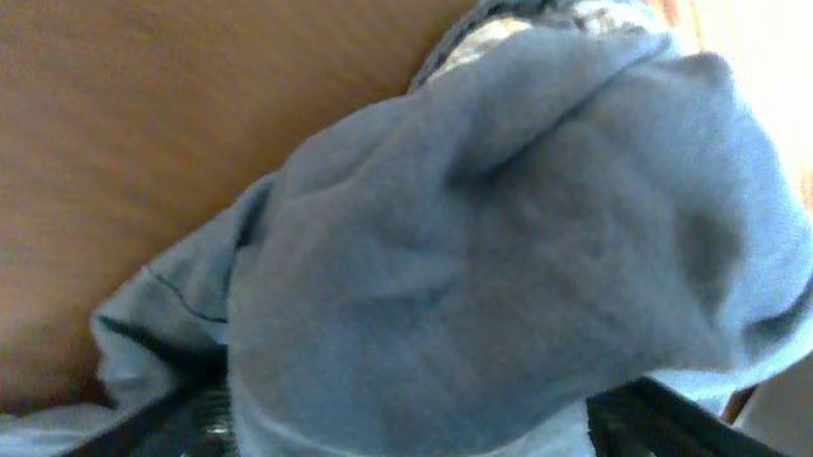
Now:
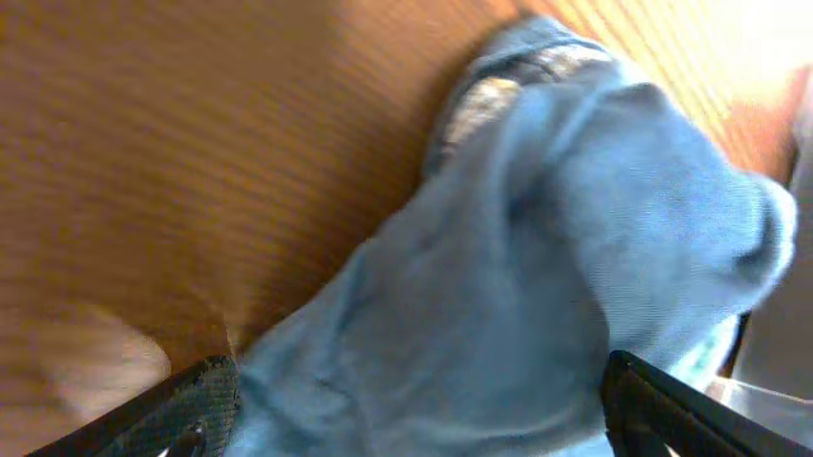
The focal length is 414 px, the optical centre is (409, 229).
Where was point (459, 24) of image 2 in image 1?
out of view
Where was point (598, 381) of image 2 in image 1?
moved
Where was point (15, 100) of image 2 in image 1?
out of view
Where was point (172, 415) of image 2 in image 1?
on the gripper
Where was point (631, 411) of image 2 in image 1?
on the gripper
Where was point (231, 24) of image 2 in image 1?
out of view
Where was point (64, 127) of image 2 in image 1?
out of view
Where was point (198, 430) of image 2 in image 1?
on the gripper
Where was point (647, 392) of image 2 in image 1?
on the gripper
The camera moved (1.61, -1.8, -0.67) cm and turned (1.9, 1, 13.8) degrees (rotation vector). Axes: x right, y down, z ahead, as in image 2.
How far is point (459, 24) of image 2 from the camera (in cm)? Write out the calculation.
In image 1: out of view, so can't triangulate
Estimated depth ≈ 12.8 cm
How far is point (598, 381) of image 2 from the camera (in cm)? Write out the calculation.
In image 1: it moved, so can't triangulate
Estimated depth ≈ 9.8 cm
